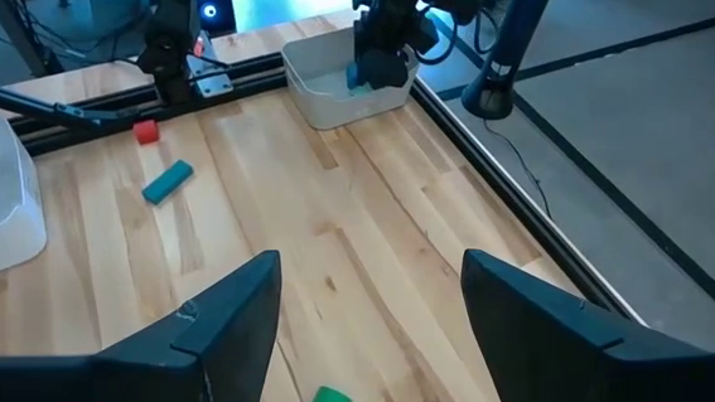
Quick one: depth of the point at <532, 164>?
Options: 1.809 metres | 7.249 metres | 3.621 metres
1.809 metres
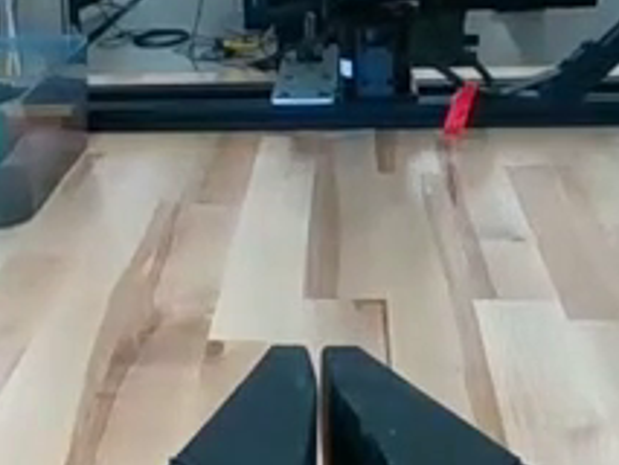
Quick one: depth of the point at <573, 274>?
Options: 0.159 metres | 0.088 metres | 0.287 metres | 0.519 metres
0.519 metres
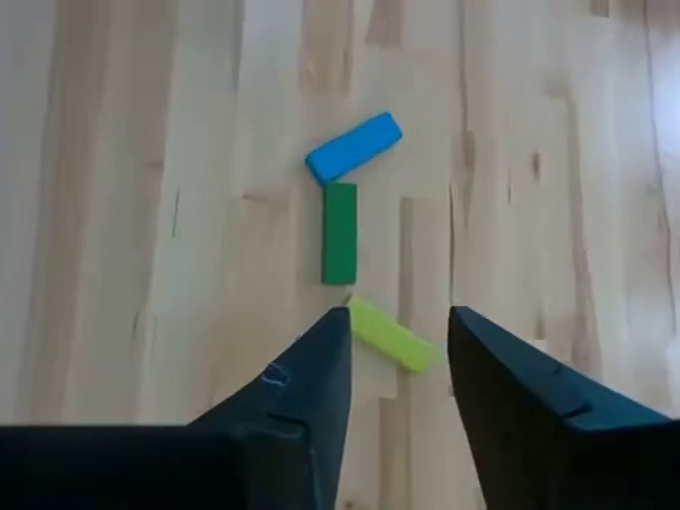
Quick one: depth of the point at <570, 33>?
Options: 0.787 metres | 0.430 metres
0.430 metres
